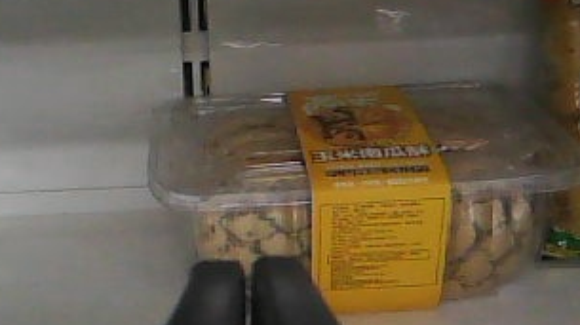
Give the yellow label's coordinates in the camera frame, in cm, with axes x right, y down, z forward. (6.9, 4.1, 49.2)
